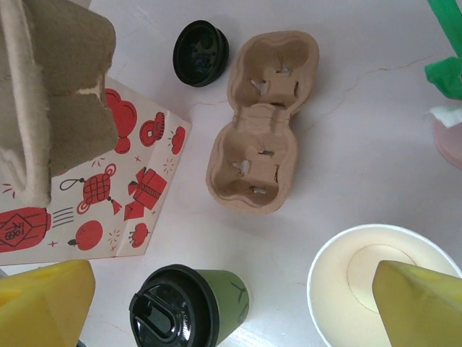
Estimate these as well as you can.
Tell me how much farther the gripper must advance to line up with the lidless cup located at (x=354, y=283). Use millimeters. Still 123 millimeters.
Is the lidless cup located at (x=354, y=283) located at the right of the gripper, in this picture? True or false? True.
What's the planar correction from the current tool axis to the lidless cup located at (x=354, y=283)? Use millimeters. Shift 114 millimeters to the right and 138 millimeters down.
